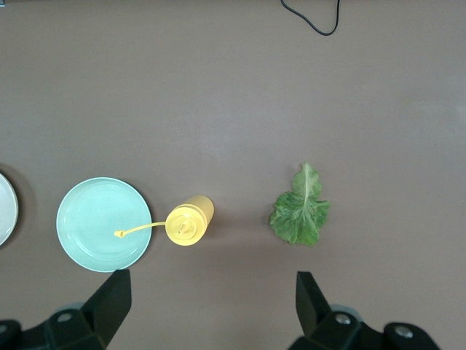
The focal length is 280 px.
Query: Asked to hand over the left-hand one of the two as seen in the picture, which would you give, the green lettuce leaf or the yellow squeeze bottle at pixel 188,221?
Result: the yellow squeeze bottle
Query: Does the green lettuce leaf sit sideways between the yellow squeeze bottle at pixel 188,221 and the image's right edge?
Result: yes
